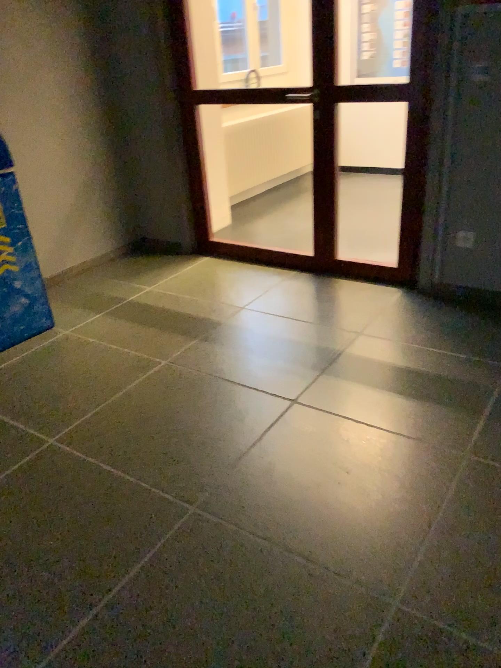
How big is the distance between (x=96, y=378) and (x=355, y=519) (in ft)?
4.63

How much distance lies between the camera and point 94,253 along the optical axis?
399 centimetres

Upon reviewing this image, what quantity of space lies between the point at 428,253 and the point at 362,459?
1544 millimetres

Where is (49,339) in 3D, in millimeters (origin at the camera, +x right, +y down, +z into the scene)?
(-1086, 68, 3008)

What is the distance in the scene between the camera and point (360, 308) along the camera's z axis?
3.07m

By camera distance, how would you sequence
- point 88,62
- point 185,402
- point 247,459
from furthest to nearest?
point 88,62, point 185,402, point 247,459

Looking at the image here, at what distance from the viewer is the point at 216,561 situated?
163 cm

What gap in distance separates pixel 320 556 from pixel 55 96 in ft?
10.3

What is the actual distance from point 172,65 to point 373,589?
10.7ft

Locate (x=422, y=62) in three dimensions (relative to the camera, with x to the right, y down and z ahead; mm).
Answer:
(855, -1303, 2730)

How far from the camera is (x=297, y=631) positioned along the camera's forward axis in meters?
1.41

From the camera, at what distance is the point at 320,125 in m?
3.19

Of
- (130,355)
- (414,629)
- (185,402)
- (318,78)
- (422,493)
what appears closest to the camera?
(414,629)

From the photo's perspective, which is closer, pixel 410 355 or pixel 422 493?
pixel 422 493

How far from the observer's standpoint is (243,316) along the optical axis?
310cm

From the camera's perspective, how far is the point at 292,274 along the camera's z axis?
143 inches

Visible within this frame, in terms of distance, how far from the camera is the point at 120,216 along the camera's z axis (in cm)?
415

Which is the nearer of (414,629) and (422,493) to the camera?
(414,629)

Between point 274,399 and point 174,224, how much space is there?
2.16m

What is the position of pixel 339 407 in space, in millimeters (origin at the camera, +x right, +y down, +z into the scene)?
(367, 329, 2262)

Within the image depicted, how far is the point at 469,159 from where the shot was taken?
2.76 meters

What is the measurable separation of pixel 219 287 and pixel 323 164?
38.6 inches

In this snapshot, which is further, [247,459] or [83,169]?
[83,169]
